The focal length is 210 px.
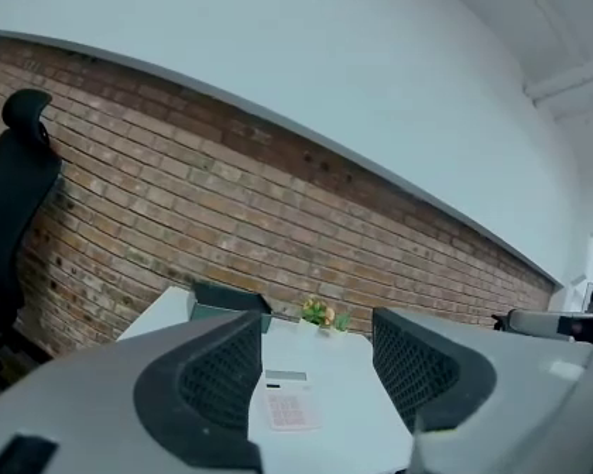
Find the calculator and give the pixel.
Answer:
(287, 405)

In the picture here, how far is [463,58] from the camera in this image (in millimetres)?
769

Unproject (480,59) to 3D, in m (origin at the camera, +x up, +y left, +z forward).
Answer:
(1.153, -1.224, 0.802)

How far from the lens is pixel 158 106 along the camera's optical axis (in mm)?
683

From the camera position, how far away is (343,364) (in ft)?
2.099

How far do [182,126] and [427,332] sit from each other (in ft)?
3.050

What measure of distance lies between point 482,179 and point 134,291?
5.564 ft

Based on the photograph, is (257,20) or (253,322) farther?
(257,20)

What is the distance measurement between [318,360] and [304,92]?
35.12 inches

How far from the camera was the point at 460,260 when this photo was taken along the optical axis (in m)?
1.052

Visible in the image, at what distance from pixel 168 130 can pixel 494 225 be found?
1683mm

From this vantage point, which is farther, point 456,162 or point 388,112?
point 456,162

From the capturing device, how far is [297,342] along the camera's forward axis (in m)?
0.709

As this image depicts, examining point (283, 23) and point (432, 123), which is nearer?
point (283, 23)

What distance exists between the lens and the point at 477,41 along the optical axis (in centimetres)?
78.5

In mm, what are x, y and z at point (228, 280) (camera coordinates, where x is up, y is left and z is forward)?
(-166, 260, 811)

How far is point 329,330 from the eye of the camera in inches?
33.79

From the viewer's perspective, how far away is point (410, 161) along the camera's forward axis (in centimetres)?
75.2
